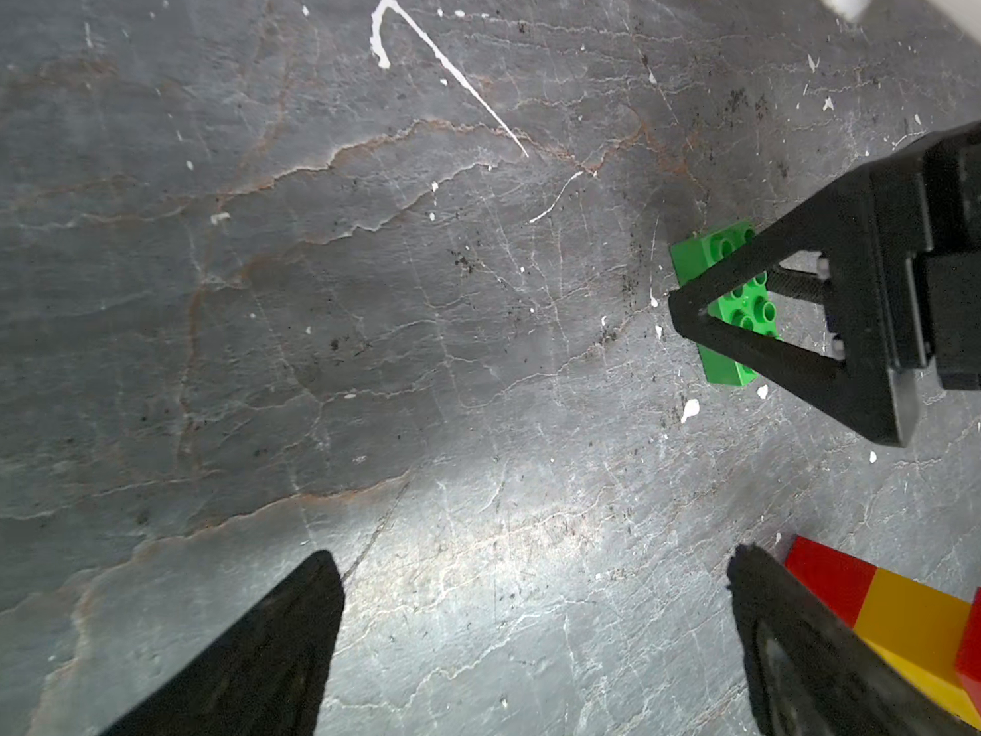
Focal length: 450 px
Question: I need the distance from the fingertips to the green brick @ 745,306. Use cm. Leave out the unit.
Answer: 14

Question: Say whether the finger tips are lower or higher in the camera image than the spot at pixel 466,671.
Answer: higher

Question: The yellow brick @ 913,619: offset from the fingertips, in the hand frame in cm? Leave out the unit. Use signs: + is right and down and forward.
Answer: 16, 9, 5

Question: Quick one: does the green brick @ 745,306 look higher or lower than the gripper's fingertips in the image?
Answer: higher

